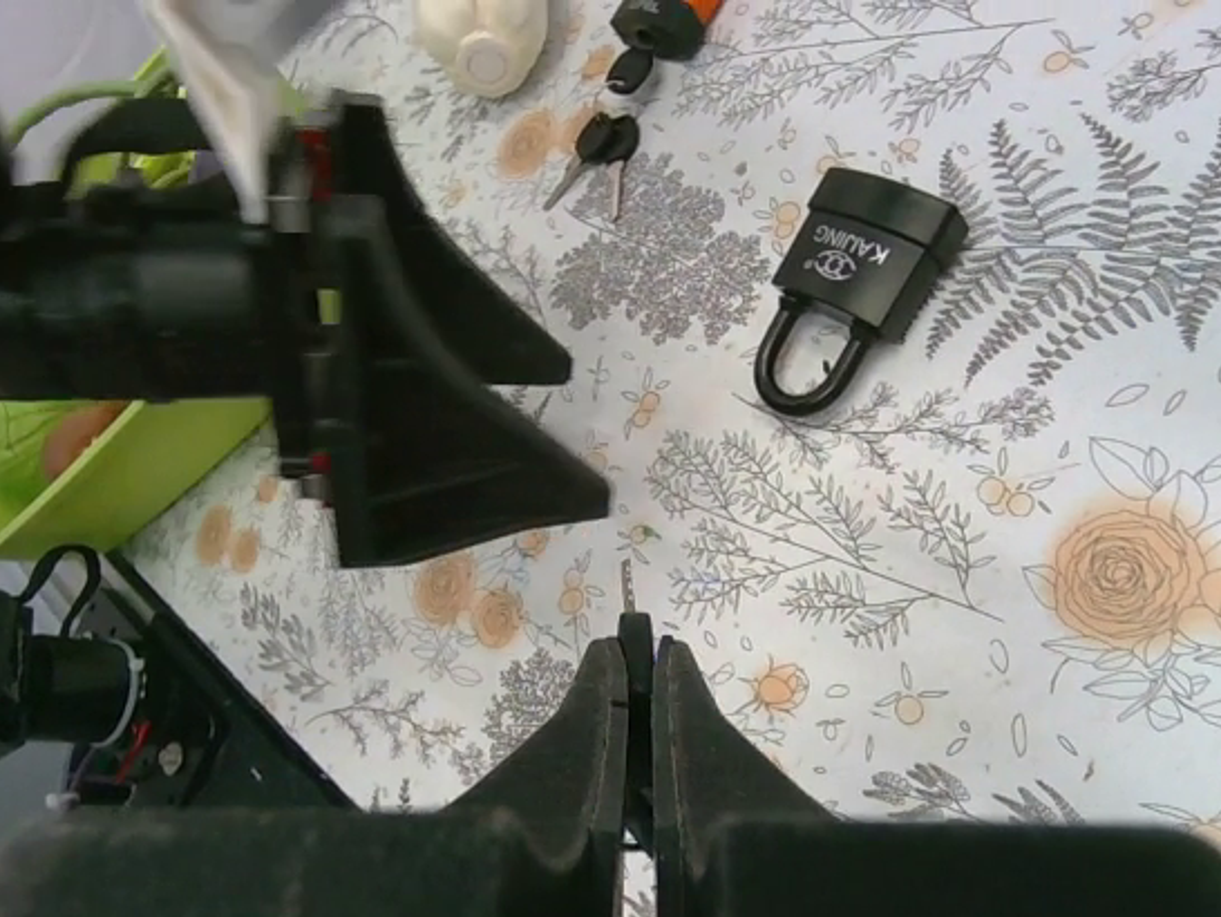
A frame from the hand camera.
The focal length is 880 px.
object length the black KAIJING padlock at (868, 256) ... 8.6 centimetres
